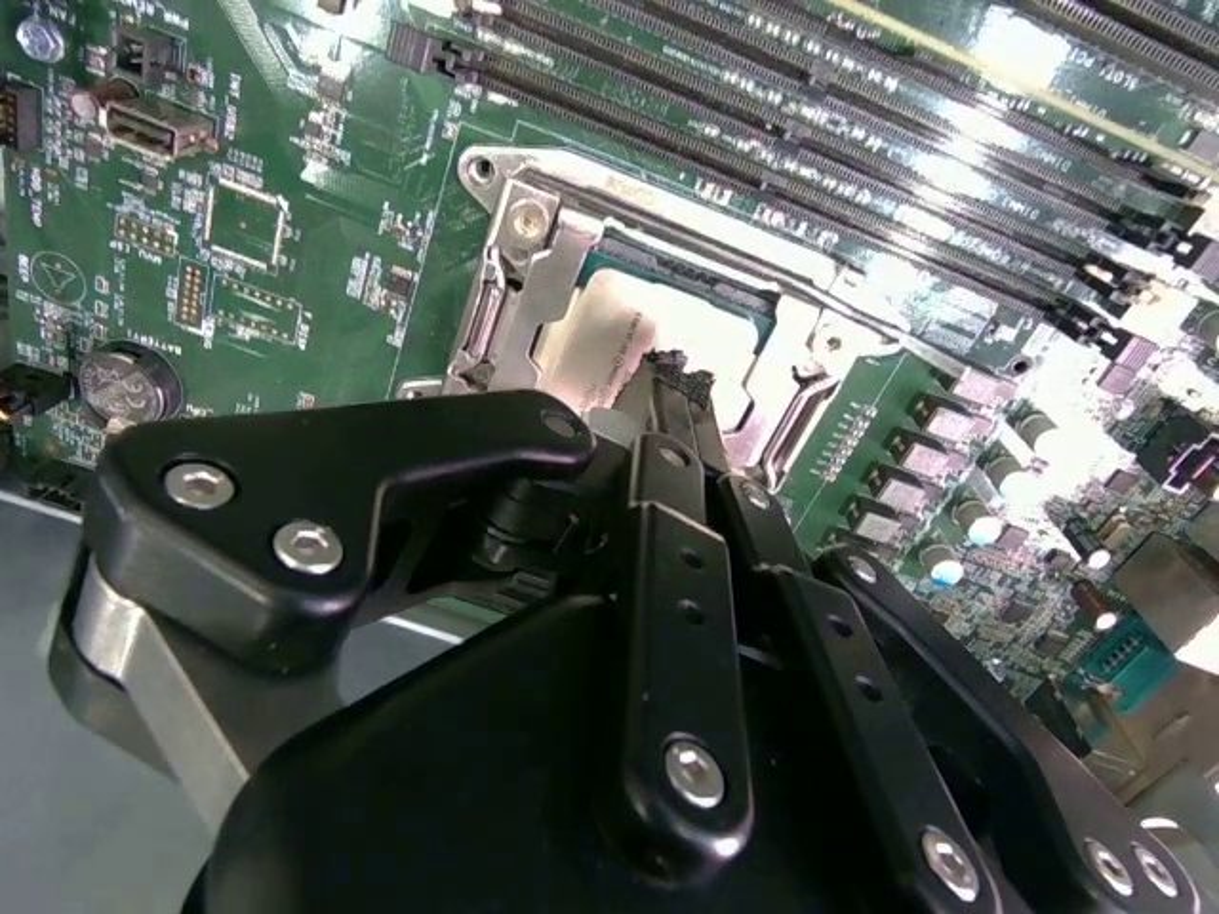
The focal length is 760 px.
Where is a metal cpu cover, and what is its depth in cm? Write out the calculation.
Position in the image: (612, 267)
Endpoints: (482, 263), (847, 372)
Size in the image = √((847 − 482)² + (372 − 263)²) = 381 px
Physical size ≈ 8.3 cm
Distance = focal length × physical size ÷ size in the image = 760 × 8.3 ÷ 381 = 16.6 cm
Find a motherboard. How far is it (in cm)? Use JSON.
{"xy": [924, 223], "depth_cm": 15.2}
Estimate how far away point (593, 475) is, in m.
0.12
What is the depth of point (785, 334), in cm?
16.1
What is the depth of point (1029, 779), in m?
0.09
